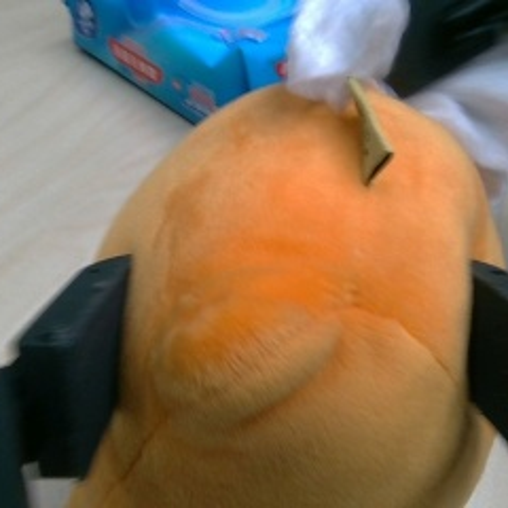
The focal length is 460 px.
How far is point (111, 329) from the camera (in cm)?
7.8
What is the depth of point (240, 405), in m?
0.068
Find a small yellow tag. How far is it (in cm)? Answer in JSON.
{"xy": [377, 147], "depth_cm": 7.9}
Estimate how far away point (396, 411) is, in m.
0.072
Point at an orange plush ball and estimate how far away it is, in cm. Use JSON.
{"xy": [295, 407], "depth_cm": 6.9}
